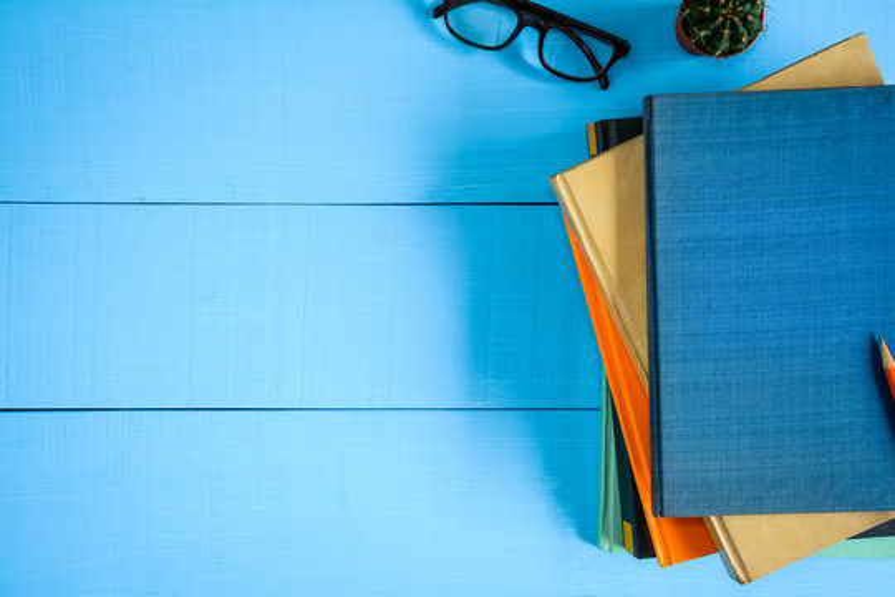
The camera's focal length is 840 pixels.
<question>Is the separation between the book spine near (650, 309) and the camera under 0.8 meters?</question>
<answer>yep</answer>
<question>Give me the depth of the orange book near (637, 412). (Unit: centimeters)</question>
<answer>The camera is 51.7 centimeters from the orange book near (637, 412).</answer>
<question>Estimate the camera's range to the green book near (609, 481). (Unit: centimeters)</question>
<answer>56.1 centimeters or so.</answer>
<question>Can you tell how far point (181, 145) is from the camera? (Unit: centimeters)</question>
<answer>57.3 centimeters, roughly.</answer>
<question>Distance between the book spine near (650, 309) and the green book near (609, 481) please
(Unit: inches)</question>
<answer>I'd say 5.5 inches.</answer>
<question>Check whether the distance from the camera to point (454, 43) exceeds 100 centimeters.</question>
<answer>nope</answer>
